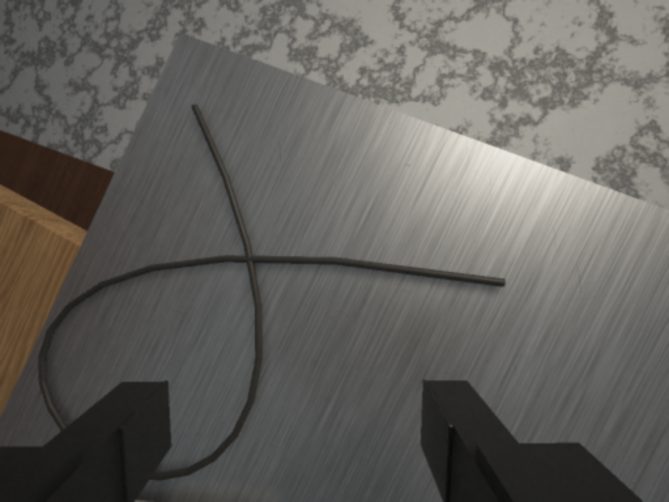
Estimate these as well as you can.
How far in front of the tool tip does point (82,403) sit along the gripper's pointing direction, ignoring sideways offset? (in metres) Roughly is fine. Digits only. 0.09
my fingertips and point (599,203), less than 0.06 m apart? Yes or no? No
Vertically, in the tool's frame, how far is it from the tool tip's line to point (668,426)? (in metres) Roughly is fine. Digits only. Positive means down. 0.02
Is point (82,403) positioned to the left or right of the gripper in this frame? left
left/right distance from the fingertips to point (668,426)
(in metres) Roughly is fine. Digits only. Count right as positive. 0.15
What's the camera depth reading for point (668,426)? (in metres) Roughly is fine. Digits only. 0.14
